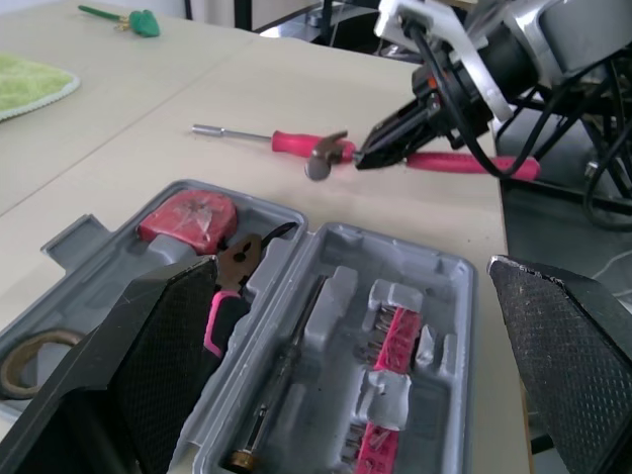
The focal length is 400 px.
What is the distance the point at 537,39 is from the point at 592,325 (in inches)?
9.04

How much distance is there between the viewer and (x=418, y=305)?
24.0cm

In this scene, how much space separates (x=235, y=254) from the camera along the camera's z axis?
10.33 inches

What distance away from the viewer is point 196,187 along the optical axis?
1.022 ft

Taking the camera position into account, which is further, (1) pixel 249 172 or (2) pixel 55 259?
(1) pixel 249 172

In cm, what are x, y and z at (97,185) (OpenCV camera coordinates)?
(-18.9, -4.5, 34.7)

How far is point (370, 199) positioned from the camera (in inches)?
13.91

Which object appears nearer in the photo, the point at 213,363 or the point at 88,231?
the point at 213,363

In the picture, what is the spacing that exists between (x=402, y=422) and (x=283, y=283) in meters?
0.10

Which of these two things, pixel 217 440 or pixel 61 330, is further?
pixel 61 330

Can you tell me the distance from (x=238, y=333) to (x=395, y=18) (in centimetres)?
20.5

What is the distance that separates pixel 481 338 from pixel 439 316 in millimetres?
30

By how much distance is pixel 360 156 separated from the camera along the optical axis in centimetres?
33.9

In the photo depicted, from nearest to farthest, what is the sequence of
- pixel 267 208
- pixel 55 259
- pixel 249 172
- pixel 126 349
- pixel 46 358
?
pixel 126 349 < pixel 46 358 < pixel 55 259 < pixel 267 208 < pixel 249 172

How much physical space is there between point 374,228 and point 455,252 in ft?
0.21

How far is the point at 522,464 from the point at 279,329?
0.452ft

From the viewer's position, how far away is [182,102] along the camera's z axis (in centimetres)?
47.8

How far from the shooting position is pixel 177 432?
0.08 m

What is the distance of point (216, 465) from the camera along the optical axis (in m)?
0.17

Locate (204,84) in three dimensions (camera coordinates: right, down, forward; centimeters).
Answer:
(-14.5, -19.9, 52.3)

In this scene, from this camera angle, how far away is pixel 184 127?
432 mm

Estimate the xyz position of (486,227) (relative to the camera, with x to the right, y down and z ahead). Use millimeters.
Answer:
(142, -8, 334)

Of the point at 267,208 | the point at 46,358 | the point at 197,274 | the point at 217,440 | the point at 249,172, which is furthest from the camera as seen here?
the point at 249,172
